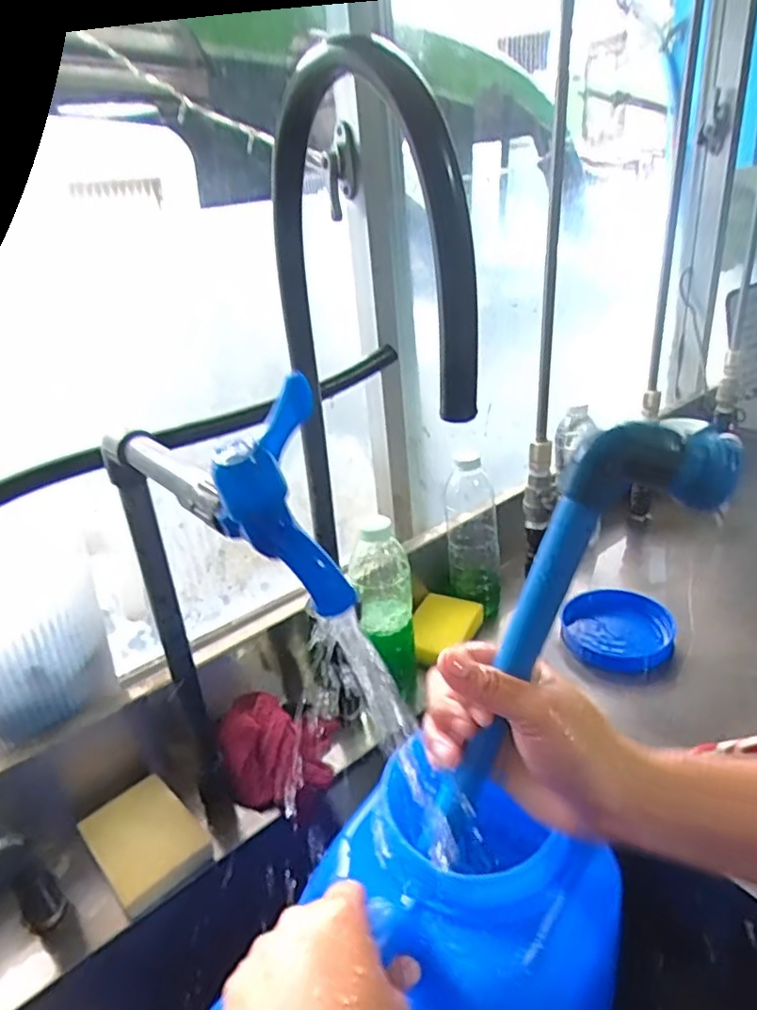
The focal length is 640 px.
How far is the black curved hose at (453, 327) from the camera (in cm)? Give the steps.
Endpoints: (282, 102), (338, 559)
Actual span ~ 29.7 cm
Span in pixels = sqrt((338 - 282)**2 + (559 - 102)**2) = 460 px
Depth = focal length * actual span / span in pixels = 640 * 29.7 / 460 = 41.3 cm
